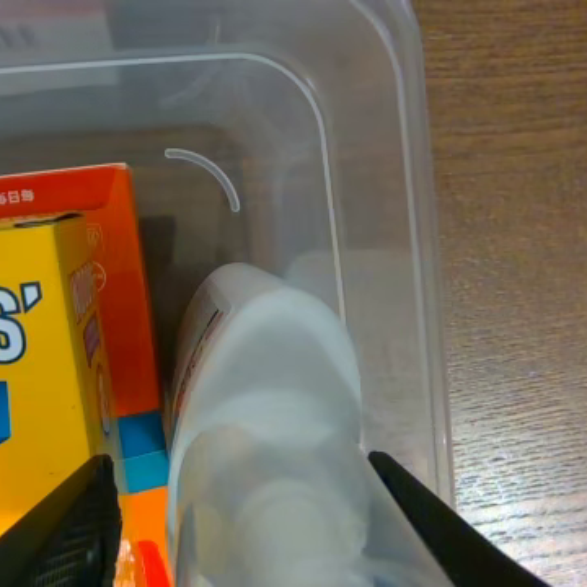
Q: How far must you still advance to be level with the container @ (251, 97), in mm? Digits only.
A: 124
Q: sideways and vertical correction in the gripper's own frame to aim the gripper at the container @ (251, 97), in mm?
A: 3 right, 53 up
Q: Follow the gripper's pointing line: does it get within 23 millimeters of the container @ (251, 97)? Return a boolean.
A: False
